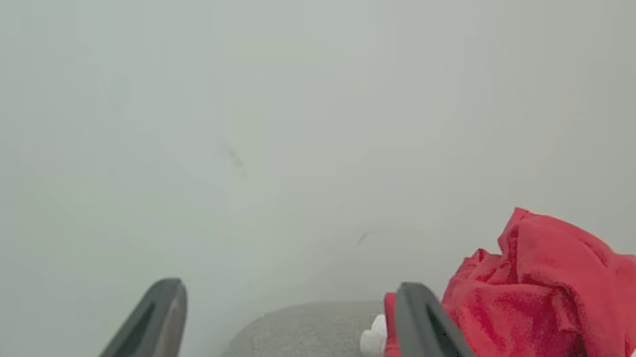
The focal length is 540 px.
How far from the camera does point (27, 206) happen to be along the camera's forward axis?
0.52 m

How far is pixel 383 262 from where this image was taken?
62.0cm

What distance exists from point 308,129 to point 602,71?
0.32 meters

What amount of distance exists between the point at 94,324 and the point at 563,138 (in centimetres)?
56.6

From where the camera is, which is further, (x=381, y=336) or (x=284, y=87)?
(x=284, y=87)

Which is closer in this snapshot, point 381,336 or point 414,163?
point 381,336

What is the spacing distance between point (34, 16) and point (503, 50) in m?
0.44

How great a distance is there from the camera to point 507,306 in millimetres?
275

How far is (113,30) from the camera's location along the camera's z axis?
492 mm

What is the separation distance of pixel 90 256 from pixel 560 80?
1.743 ft

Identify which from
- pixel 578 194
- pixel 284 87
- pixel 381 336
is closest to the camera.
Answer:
pixel 381 336

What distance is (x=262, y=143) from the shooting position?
21.66 inches

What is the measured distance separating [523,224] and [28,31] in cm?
43.7

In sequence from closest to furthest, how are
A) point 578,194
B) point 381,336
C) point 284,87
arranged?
1. point 381,336
2. point 284,87
3. point 578,194

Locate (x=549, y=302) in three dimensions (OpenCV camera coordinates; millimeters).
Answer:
(117, 63, 268)

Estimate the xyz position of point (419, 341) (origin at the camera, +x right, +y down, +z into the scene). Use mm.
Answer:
(17, 27, 87)

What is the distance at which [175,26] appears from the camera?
502 millimetres

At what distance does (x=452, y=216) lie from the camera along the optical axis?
619 mm

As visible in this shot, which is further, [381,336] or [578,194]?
[578,194]

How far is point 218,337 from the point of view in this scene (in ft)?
2.01

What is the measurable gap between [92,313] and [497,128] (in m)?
0.49

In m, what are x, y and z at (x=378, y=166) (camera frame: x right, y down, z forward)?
(0.063, -0.012, 0.583)

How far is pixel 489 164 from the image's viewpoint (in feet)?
1.99
